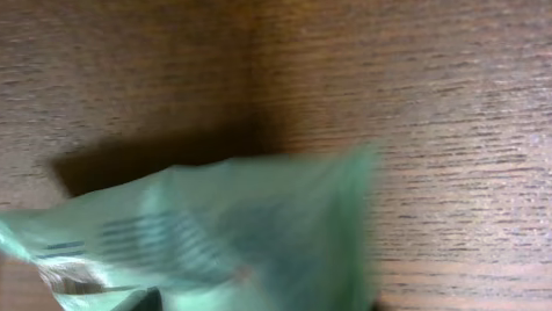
Estimate the camera's range to the point at (433,29). (in inches)
3 in
I want to know how far the point at (102,226) is from the point at (202,60). (in inches)
2 in
Could you tell me how far apart the point at (382,163) and the point at (472,82) really are in inches?
1 in
Checking: how far is the point at (472,82) from my camera right now in inches?
4 in
